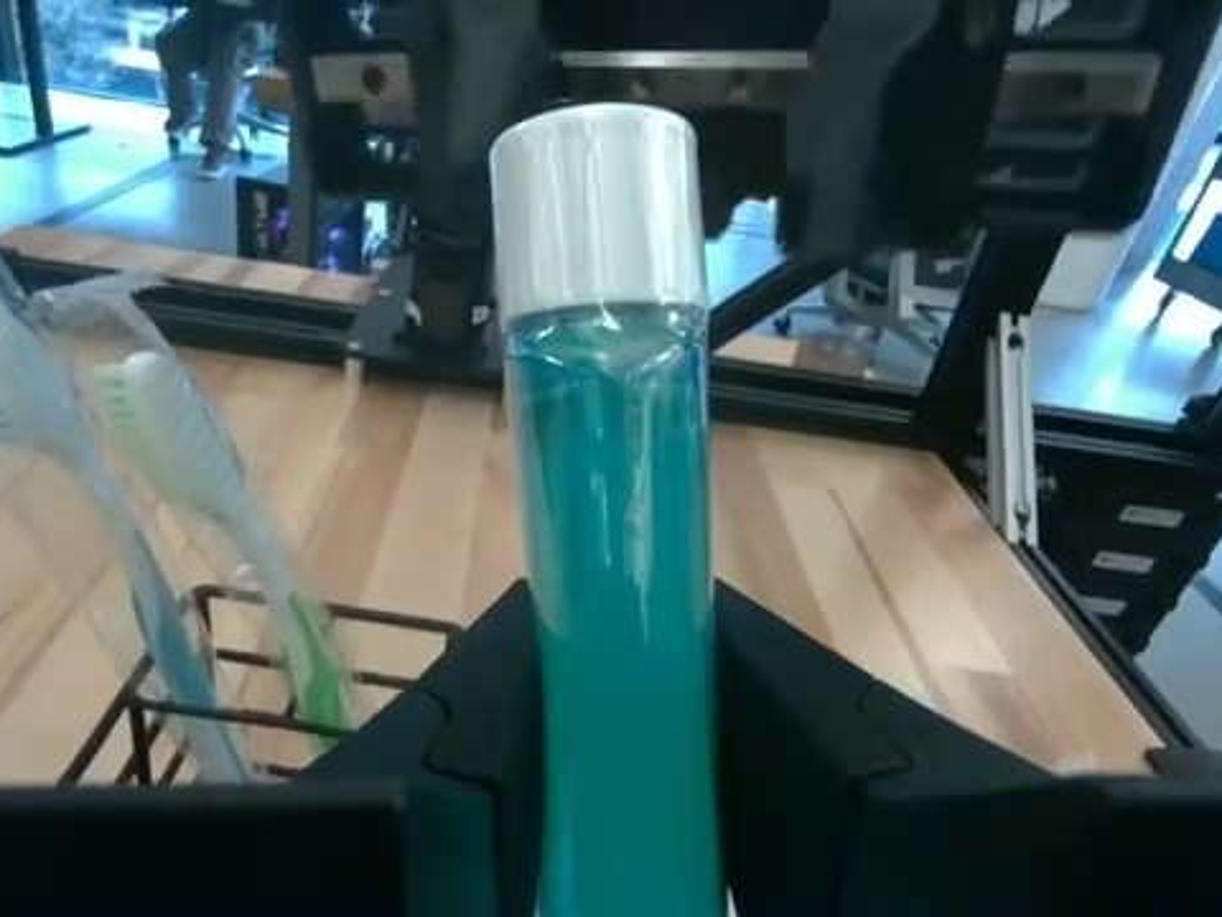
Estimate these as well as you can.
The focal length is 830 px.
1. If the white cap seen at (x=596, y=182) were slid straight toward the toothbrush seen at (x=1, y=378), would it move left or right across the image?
left
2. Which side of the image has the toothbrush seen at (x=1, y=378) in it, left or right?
left
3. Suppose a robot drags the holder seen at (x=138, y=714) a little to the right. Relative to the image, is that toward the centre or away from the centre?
toward the centre
